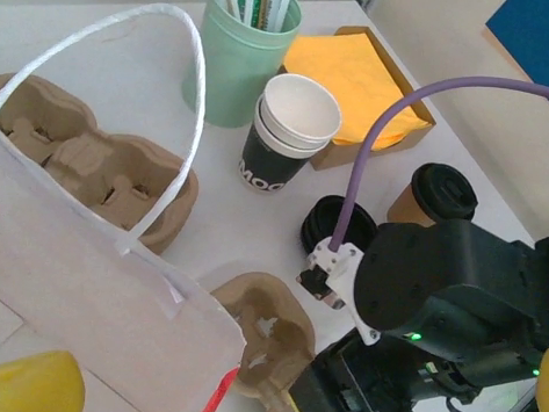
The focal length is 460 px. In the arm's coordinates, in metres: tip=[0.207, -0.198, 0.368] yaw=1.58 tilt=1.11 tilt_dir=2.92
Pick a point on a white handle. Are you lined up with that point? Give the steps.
White handle: pixel (127, 241)
Spot straight below the gripper: below the image
Gap right in the image ≈ -0.040 m
Gap up in the image ≈ 0.072 m
Image right, in the arm's axes = (cos(yaw), sin(yaw)) = (cos(1.58), sin(1.58)) = (-0.009, 1.000)
Image up, in the arm's axes = (-sin(yaw), cos(yaw)) = (-1.000, -0.009)
Move = gap right · image right + gap up · image up = -0.040 · (-0.009, 1.000) + 0.072 · (-1.000, -0.009) = (-0.072, -0.041) m
Target = tip + move = (0.207, -0.198) + (-0.072, -0.041) = (0.135, -0.239) m
Distance to move = √((-0.072)² + (-0.041)²) = 0.083 m
Lined up (within 0.02 m)? 0.083 ≥ 0.02, so no
